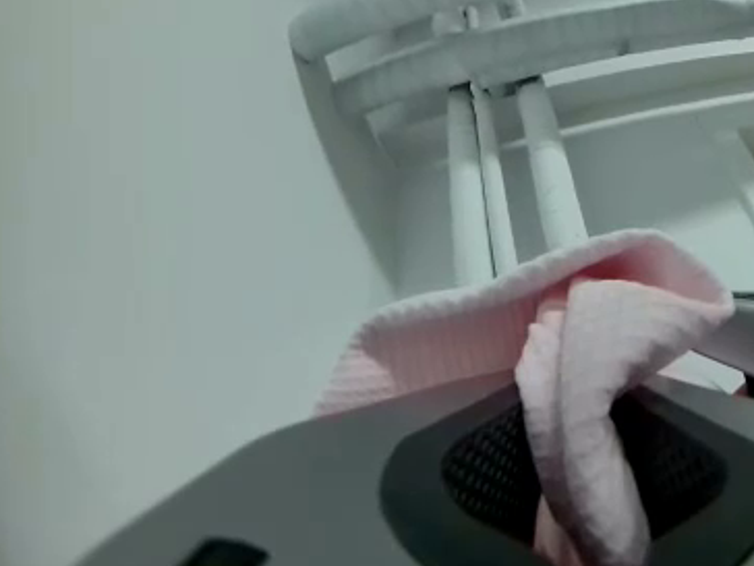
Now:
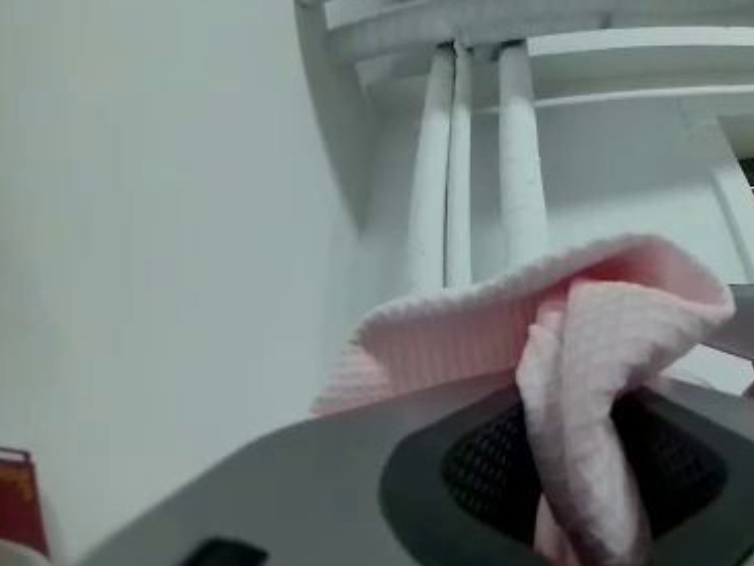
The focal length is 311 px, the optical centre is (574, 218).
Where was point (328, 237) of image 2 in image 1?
[368, 302]
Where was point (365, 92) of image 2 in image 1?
[379, 142]
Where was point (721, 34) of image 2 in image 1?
[732, 42]
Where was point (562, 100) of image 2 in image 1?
[584, 127]
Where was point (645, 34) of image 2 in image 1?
[657, 51]
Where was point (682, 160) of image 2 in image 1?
[710, 179]
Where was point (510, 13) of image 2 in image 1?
[526, 49]
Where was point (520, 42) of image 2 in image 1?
[538, 77]
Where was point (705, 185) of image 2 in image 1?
[732, 198]
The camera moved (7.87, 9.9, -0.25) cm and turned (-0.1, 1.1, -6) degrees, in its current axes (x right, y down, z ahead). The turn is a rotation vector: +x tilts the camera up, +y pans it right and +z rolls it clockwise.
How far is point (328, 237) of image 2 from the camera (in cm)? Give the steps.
Same point in image 1: (368, 302)
Lens distortion: too large to triangulate
Estimated depth ≈ 64.1 cm
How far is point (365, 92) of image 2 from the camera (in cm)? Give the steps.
Same point in image 1: (379, 142)
Lens distortion: too large to triangulate
Estimated depth ≈ 86.6 cm
